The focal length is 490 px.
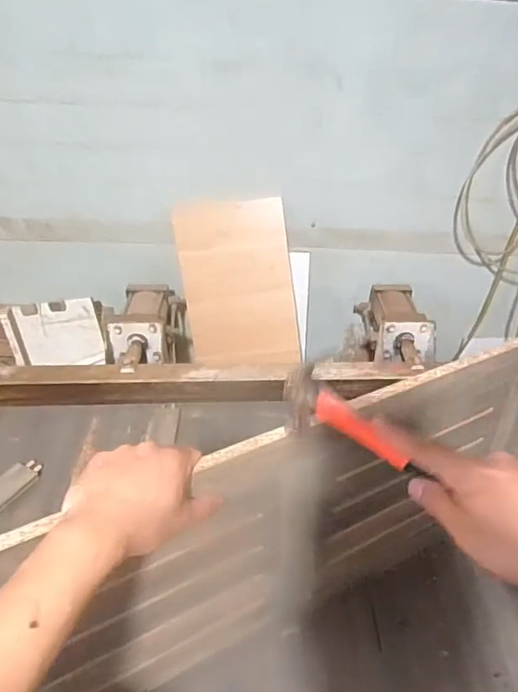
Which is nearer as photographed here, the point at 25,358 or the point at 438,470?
the point at 438,470

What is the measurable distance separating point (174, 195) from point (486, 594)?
1.224 metres

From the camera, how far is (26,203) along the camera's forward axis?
55.15 inches

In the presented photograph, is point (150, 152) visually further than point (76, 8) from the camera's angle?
Yes

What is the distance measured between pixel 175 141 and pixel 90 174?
261 mm

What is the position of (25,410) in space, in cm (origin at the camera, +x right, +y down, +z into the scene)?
(-48.1, 13.3, 105.6)

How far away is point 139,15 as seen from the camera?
45.97 inches

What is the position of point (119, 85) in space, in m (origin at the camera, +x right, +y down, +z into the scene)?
(-0.351, -0.662, 1.274)

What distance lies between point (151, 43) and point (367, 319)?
91.0 cm

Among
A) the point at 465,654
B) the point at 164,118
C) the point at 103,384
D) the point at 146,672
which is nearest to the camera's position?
the point at 146,672

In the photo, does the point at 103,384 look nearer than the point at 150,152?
Yes

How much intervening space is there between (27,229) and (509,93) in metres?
1.304

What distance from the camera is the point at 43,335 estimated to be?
1.481 m

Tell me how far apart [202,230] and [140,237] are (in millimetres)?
264

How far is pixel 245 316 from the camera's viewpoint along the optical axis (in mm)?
1423

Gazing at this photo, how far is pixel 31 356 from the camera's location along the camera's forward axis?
1496 mm

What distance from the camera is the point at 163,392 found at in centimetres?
112.3

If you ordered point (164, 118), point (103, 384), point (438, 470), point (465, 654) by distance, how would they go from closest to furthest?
1. point (438, 470)
2. point (465, 654)
3. point (103, 384)
4. point (164, 118)

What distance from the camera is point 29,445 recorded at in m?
0.991

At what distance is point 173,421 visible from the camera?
3.371 ft

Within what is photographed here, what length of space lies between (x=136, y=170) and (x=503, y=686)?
138.7 cm

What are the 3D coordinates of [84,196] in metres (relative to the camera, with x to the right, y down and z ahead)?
(-0.493, -0.425, 1.436)

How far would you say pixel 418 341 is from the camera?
4.171 feet
